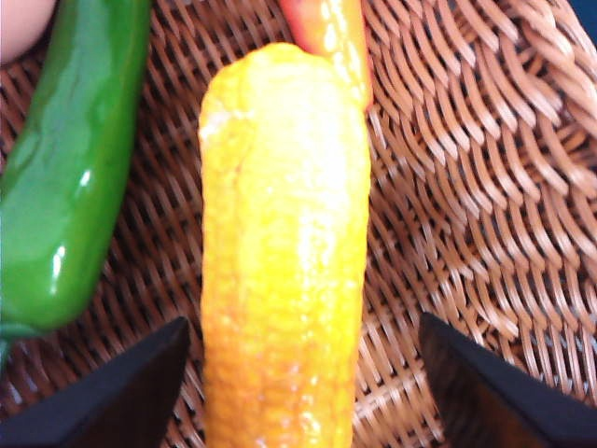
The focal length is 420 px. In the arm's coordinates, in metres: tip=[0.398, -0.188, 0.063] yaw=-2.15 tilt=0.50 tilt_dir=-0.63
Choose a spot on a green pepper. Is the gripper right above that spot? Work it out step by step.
Green pepper: at (64, 187)
Spot straight below the gripper: (308, 326)
Offset right in the image ≈ -0.068 m
Offset up in the image ≈ 0.039 m
Image right, in the arm's axes = (cos(yaw), sin(yaw)) = (cos(-2.15), sin(-2.15)) = (-0.547, -0.837)
Image up, in the arm's axes = (-sin(yaw), cos(yaw)) = (0.837, -0.547)
Move = offset right × image right + offset up × image up = -0.068 × (-0.547, -0.837) + 0.039 × (0.837, -0.547) = (0.070, 0.036) m
New position = tip + move = (0.398, -0.188) + (0.070, 0.036) = (0.468, -0.152) m
Distance to move = √(0.070² + 0.036²) = 0.079 m
Lined up (within 0.02 m)? 0.079 ≥ 0.02, so no
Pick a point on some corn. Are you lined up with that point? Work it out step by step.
Corn: at (284, 253)
Spot straight below the gripper: (308, 326)
Offset right in the image ≈ -0.006 m
Offset up in the image ≈ 0.020 m
Image right, in the arm's axes = (cos(yaw), sin(yaw)) = (cos(-2.15), sin(-2.15)) = (-0.547, -0.837)
Image up, in the arm's axes = (-sin(yaw), cos(yaw)) = (0.837, -0.547)
Move = offset right × image right + offset up × image up = -0.006 × (-0.547, -0.837) + 0.020 × (0.837, -0.547) = (0.020, -0.006) m
New position = tip + move = (0.398, -0.188) + (0.020, -0.006) = (0.418, -0.194) m
Distance to move = √(0.020² + (-0.006)²) = 0.021 m
Lined up (within 0.02 m)? 0.021 ≥ 0.02, so no
